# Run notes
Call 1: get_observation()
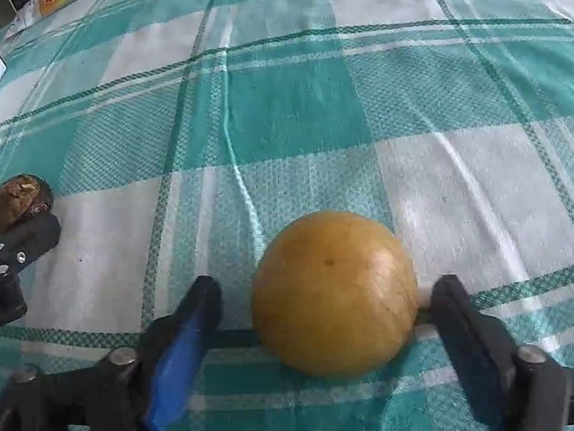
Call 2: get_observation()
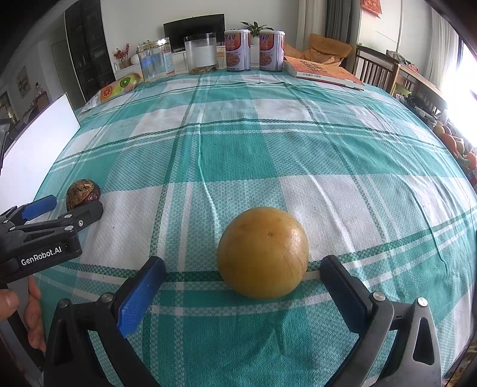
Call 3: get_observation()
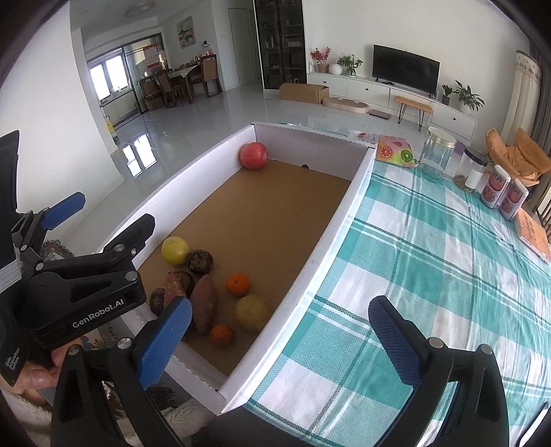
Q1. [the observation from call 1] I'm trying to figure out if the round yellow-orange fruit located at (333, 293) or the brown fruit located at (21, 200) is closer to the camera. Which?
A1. round yellow-orange fruit

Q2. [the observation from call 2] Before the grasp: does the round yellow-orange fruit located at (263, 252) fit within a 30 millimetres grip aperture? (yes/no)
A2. no

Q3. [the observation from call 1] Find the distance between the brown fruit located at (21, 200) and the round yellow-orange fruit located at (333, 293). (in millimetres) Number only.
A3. 172

